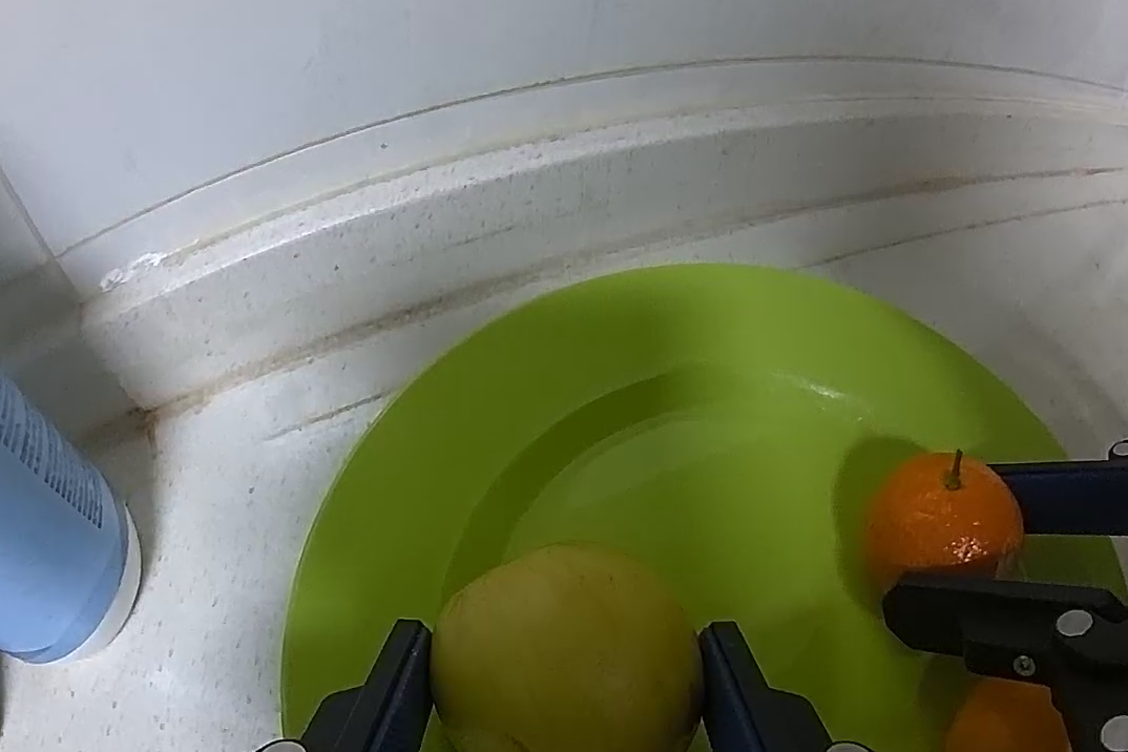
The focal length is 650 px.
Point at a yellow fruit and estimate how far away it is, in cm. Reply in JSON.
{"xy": [566, 670], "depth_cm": 9.6}
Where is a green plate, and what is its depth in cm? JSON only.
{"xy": [384, 494], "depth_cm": 14.8}
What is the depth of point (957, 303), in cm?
21.1
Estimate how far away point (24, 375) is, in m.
0.14
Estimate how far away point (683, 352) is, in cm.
17.5
